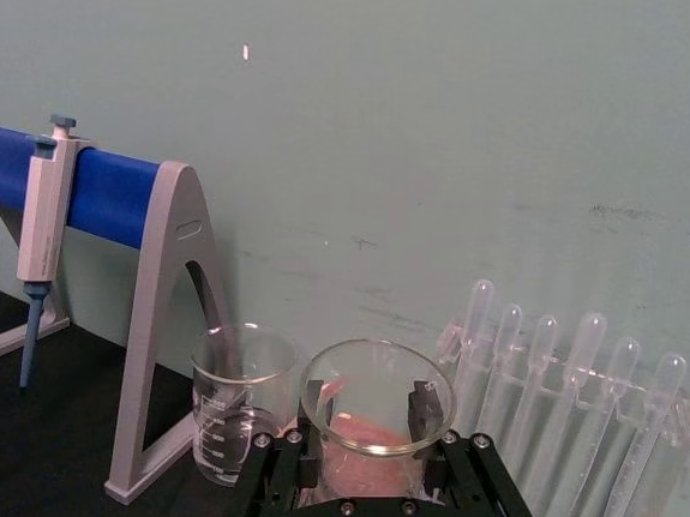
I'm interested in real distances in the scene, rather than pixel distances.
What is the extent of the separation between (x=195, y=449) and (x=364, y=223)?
10.01 inches

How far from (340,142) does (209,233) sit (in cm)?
13.4

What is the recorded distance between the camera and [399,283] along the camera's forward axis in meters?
0.40

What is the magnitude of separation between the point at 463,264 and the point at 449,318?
0.161 ft

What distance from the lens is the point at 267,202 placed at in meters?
0.44

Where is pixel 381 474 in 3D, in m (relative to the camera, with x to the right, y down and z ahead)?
(0.010, 0.061, 0.135)

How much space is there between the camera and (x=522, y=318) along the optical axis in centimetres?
35.8

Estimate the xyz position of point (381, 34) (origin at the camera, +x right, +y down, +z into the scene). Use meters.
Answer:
(0.027, -0.167, 0.346)

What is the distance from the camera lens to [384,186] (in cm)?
38.0

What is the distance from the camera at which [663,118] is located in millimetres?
284

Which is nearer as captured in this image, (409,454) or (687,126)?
(409,454)

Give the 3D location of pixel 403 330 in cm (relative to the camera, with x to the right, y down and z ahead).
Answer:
(5.1, 6.2, 41.1)

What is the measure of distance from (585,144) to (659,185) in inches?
2.03

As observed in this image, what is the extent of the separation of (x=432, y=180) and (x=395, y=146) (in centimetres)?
3.9

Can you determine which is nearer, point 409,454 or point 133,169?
point 409,454

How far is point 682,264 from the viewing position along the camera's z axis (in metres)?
0.30

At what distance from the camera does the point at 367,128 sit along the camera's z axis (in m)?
0.37

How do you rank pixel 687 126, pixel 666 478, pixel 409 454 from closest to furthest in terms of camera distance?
pixel 409 454
pixel 687 126
pixel 666 478

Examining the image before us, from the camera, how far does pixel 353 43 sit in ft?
1.17

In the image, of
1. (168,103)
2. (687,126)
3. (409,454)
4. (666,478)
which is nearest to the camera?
(409,454)

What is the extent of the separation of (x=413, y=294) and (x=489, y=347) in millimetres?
77

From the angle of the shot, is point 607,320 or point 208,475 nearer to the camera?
point 607,320

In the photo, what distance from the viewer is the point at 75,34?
485 mm
